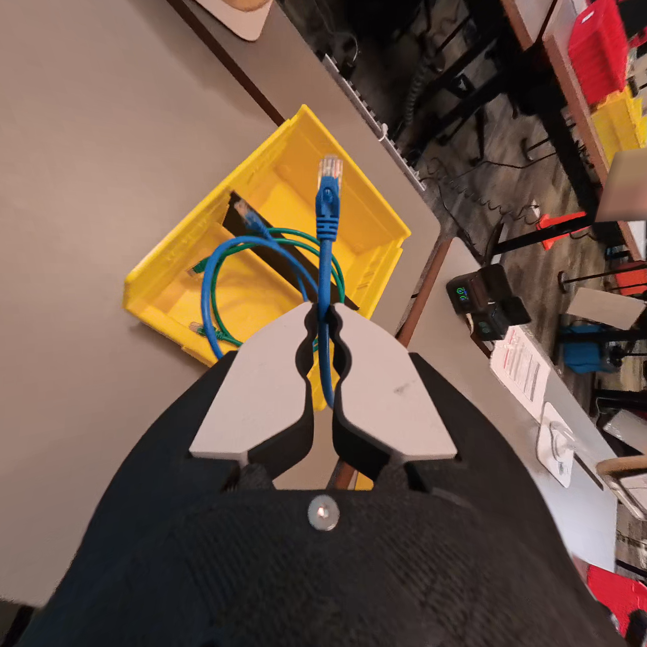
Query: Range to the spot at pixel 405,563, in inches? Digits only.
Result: 1.7
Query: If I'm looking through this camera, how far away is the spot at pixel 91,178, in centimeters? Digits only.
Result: 28.5
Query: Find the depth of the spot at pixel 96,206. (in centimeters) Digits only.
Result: 28.5
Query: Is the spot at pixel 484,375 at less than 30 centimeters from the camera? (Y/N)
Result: N
